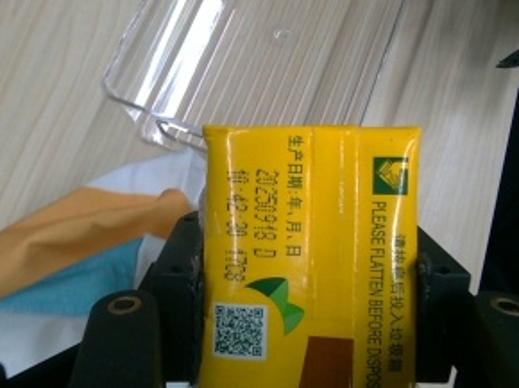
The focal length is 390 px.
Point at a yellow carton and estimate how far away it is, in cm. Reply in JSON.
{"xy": [308, 344], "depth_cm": 7.7}
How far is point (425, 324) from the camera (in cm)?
7.7
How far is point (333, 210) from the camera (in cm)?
7.8
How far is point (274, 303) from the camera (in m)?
0.078
